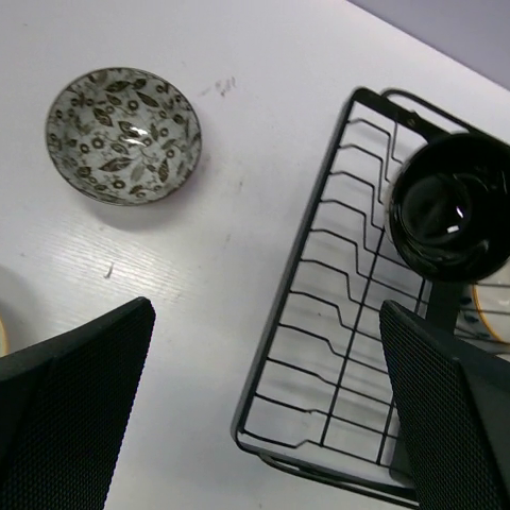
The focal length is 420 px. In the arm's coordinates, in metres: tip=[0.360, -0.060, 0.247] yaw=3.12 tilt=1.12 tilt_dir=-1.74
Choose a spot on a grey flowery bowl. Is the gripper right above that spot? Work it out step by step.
Grey flowery bowl: pixel (123, 132)
Where the gripper would land: (196, 330)
Gap right in the picture ≈ -0.077 m
Gap up in the picture ≈ 0.172 m
Picture right, in the arm's axes = (cos(yaw), sin(yaw)) = (cos(3.12), sin(3.12)) = (-1.000, 0.022)
Picture up, in the arm's axes = (-sin(yaw), cos(yaw)) = (-0.022, -1.000)
Move = gap right · picture right + gap up · picture up = -0.077 · (-1.000, 0.022) + 0.172 · (-0.022, -1.000) = (0.073, -0.174) m
Target = tip + move = (0.360, -0.060) + (0.073, -0.174) = (0.433, -0.234) m
Length of the move = √(0.073² + (-0.174)²) = 0.189 m
Lined up (within 0.02 m)? 0.189 ≥ 0.02, so no
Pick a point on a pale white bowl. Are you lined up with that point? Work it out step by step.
Pale white bowl: pixel (500, 296)
Where the gripper would land: (196, 330)
Gap right in the picture ≈ 0.264 m
Gap up in the picture ≈ 0.034 m
Picture right, in the arm's axes = (cos(yaw), sin(yaw)) = (cos(3.12), sin(3.12)) = (-1.000, 0.022)
Picture up, in the arm's axes = (-sin(yaw), cos(yaw)) = (-0.022, -1.000)
Move = gap right · picture right + gap up · picture up = 0.264 · (-1.000, 0.022) + 0.034 · (-0.022, -1.000) = (-0.265, -0.028) m
Target = tip + move = (0.360, -0.060) + (-0.265, -0.028) = (0.095, -0.088) m
Length of the move = √((-0.265)² + (-0.028)²) = 0.266 m
Lined up (within 0.02 m)? 0.266 ≥ 0.02, so no
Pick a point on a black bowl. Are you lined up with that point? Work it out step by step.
Black bowl: pixel (460, 196)
Where the gripper would land: (196, 330)
Gap right in the picture ≈ 0.192 m
Gap up in the picture ≈ 0.108 m
Picture right, in the arm's axes = (cos(yaw), sin(yaw)) = (cos(3.12), sin(3.12)) = (-1.000, 0.022)
Picture up, in the arm's axes = (-sin(yaw), cos(yaw)) = (-0.022, -1.000)
Move = gap right · picture right + gap up · picture up = 0.192 · (-1.000, 0.022) + 0.108 · (-0.022, -1.000) = (-0.194, -0.104) m
Target = tip + move = (0.360, -0.060) + (-0.194, -0.104) = (0.166, -0.164) m
Length of the move = √((-0.194)² + (-0.104)²) = 0.220 m
Lined up (within 0.02 m)? 0.220 ≥ 0.02, so no
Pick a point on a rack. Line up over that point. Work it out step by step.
Rack: pixel (317, 414)
Where the gripper would land: (196, 330)
Gap right in the picture ≈ 0.116 m
Gap up in the picture ≈ -0.076 m
Picture right, in the arm's axes = (cos(yaw), sin(yaw)) = (cos(3.12), sin(3.12)) = (-1.000, 0.022)
Picture up, in the arm's axes = (-sin(yaw), cos(yaw)) = (-0.022, -1.000)
Move = gap right · picture right + gap up · picture up = 0.116 · (-1.000, 0.022) + (-0.076) · (-0.022, -1.000) = (-0.114, 0.079) m
Target = tip + move = (0.360, -0.060) + (-0.114, 0.079) = (0.246, 0.019) m
Length of the move = √((-0.114)² + 0.079²) = 0.139 m
Already lined up (within 0.02 m)? 0.139 ≥ 0.02, so no
